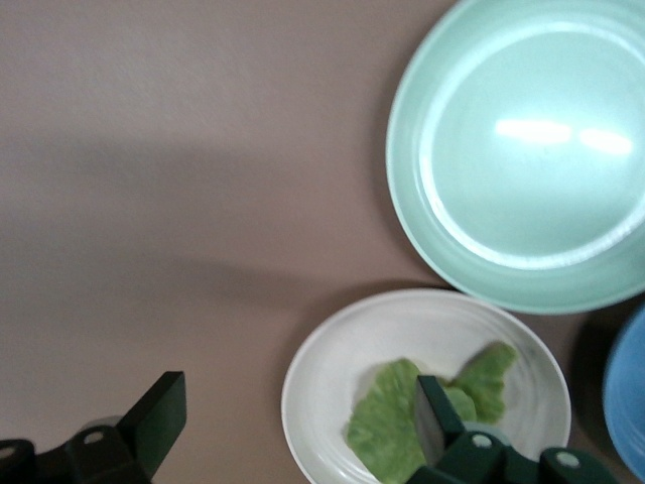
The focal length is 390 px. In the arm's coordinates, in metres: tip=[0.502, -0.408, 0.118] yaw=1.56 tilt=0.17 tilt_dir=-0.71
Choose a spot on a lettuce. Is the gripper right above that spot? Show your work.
Lettuce: at (388, 424)
Spot straight below the gripper: (329, 295)
Offset right in the image ≈ 0.043 m
Offset up in the image ≈ -0.098 m
Image right, in the arm's axes = (cos(yaw), sin(yaw)) = (cos(1.56), sin(1.56)) = (0.011, 1.000)
Image up, in the arm's axes = (-sin(yaw), cos(yaw)) = (-1.000, 0.011)
Move = offset right · image right + offset up · image up = 0.043 · (0.011, 1.000) + (-0.098) · (-1.000, 0.011) = (0.098, 0.042) m
New position = tip + move = (0.502, -0.408) + (0.098, 0.042) = (0.600, -0.366) m
Length of the move = √(0.098² + 0.042²) = 0.107 m
Lined up (within 0.02 m)? 0.107 ≥ 0.02, so no
